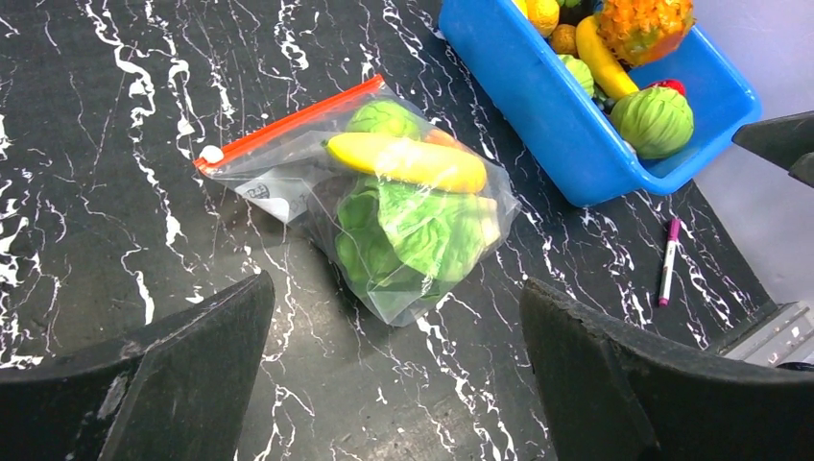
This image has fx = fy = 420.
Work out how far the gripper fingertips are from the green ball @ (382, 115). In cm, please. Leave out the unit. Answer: 25.7
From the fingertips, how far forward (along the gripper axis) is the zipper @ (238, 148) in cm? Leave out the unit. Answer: 19.2
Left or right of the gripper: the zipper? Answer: left
